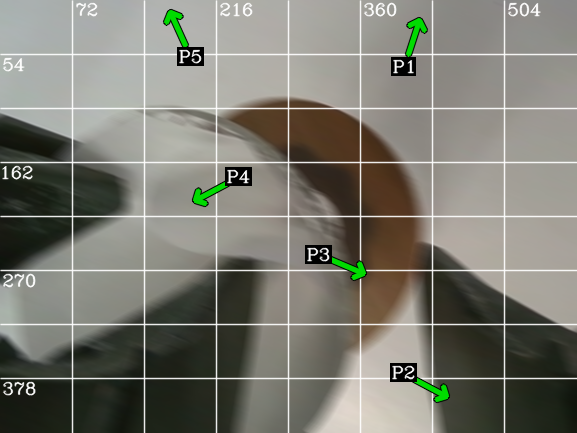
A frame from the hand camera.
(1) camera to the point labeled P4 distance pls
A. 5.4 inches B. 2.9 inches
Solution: A
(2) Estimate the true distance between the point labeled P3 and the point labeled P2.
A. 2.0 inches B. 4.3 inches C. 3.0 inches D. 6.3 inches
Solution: C
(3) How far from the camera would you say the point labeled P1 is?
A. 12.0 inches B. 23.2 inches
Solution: A
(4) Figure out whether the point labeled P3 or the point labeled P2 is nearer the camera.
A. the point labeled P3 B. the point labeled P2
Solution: B
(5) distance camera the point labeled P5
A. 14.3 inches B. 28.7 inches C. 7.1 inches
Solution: A
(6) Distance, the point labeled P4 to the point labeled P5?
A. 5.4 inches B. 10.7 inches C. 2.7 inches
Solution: B
